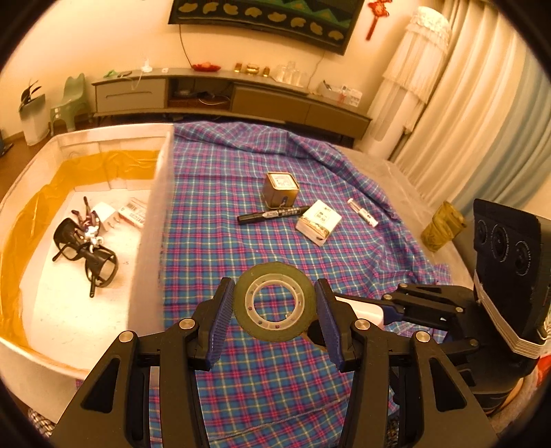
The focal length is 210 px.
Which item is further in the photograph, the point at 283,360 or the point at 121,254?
the point at 121,254

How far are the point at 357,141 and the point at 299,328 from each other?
6.664 feet

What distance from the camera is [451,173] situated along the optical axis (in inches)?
47.96

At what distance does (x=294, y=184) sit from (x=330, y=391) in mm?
305

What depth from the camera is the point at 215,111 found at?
4.347 feet

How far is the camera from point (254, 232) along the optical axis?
1.060 feet

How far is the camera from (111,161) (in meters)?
0.255

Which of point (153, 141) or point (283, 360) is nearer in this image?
point (283, 360)

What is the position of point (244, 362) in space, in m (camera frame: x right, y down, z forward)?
(-0.030, 0.145, 0.196)

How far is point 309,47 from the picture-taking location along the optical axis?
127.7 cm

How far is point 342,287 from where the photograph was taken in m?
0.294

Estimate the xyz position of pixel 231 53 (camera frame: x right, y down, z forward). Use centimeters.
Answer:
(-32.6, -139.3, 125.2)

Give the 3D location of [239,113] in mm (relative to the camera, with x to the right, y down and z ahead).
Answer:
(-242, -831, 1363)

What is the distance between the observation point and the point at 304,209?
1.213 ft

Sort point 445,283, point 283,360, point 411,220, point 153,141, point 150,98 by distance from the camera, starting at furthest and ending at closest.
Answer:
point 150,98
point 411,220
point 445,283
point 153,141
point 283,360

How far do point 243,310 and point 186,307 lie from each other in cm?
14.2

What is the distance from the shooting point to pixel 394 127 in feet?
4.989

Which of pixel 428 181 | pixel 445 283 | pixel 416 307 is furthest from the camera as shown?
pixel 428 181

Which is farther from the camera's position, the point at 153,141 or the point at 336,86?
the point at 336,86

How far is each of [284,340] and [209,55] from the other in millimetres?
1892

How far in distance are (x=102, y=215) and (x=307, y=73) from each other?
6.217ft

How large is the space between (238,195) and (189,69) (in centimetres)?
154.0

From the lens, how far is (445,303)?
0.120 metres
